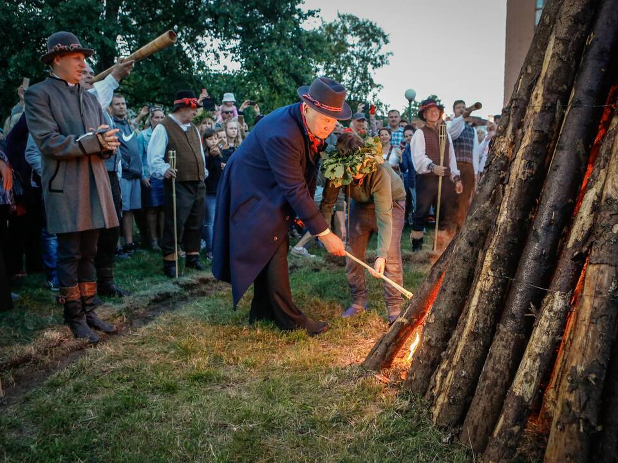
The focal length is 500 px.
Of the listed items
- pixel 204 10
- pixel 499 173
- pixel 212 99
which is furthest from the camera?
pixel 204 10

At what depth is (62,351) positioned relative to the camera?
4.16 m

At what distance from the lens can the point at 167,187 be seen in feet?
24.7

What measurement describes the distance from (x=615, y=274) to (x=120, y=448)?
2.74 meters

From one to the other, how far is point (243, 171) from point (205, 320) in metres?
1.61

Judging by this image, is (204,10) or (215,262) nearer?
(215,262)

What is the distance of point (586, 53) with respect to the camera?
2815 mm

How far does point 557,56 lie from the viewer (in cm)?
289

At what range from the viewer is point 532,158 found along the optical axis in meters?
2.91

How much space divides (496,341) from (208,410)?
1.80 meters

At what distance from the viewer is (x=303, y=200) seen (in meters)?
4.13

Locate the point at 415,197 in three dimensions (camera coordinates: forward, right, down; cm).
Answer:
(977, 206, -67)

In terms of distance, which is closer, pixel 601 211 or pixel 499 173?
pixel 601 211

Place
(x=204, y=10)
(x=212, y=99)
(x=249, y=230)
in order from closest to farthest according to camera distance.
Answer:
(x=249, y=230)
(x=212, y=99)
(x=204, y=10)

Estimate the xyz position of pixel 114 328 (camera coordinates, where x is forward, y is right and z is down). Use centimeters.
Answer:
(474, -185, 92)

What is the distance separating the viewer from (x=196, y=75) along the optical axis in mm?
16409

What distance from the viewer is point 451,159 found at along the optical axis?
858 cm

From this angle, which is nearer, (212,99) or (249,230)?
(249,230)

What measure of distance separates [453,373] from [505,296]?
21.4 inches

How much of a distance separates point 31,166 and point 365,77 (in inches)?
1577

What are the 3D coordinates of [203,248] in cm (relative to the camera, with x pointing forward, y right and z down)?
(927, -196, 31)

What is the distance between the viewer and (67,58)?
424 centimetres

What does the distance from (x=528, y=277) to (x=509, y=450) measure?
90cm
